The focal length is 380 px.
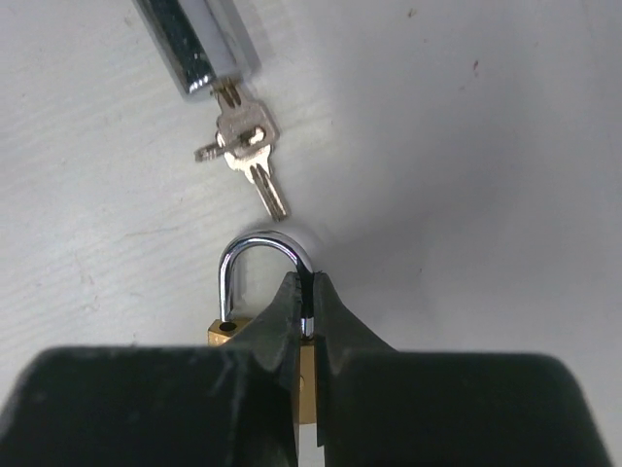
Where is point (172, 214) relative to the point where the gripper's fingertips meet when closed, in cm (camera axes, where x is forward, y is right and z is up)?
(0.2, -5.5, 2.6)

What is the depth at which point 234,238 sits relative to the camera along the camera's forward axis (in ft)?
0.492

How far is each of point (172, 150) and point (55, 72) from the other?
5.1 centimetres

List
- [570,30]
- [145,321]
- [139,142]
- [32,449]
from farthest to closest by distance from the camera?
[145,321], [139,142], [570,30], [32,449]

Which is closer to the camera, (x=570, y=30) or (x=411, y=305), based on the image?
(x=570, y=30)

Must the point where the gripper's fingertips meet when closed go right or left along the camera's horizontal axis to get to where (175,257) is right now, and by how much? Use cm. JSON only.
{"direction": "left", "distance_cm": 5.6}

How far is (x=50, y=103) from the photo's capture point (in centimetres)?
14.4

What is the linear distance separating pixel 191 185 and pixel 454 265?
10.6 cm

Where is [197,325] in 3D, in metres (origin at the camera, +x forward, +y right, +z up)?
(0.166, -0.051, -0.039)

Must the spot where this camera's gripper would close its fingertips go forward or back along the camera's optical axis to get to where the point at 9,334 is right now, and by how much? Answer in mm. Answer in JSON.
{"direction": "forward", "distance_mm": 30}

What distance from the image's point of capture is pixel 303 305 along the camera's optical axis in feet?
0.349

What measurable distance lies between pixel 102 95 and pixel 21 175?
0.051 m

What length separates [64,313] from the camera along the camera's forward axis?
0.566 ft

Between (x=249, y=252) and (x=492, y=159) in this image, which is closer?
(x=492, y=159)

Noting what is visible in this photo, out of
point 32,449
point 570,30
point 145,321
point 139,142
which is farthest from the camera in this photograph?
point 145,321

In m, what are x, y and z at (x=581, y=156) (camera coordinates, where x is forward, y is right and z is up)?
(0.128, 0.092, 0.027)

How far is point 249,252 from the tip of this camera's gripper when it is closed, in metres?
0.027

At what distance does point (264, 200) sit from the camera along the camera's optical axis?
0.472ft

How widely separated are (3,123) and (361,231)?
0.147 m

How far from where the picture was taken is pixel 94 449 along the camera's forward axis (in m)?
0.029

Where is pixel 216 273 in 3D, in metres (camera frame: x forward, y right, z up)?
(0.158, -0.040, -0.016)

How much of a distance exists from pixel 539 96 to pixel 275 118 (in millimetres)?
90

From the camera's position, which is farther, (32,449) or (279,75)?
(279,75)

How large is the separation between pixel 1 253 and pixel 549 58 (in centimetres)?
22.9

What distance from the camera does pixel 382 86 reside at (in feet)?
0.423

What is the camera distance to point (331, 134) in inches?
5.34

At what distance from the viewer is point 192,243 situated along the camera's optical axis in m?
0.155
